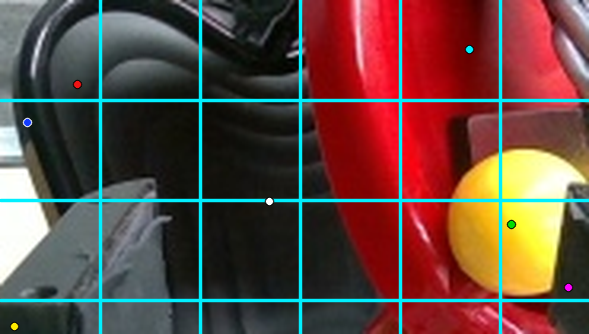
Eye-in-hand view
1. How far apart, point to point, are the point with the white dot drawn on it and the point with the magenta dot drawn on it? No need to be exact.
300 mm.
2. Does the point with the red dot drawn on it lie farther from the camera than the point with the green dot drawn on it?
Yes.
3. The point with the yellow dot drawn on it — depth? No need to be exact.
73 mm.
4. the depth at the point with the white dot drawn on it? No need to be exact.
395 mm.
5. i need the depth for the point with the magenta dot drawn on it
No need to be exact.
100 mm.
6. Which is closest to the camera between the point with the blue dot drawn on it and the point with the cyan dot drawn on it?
The point with the cyan dot drawn on it.
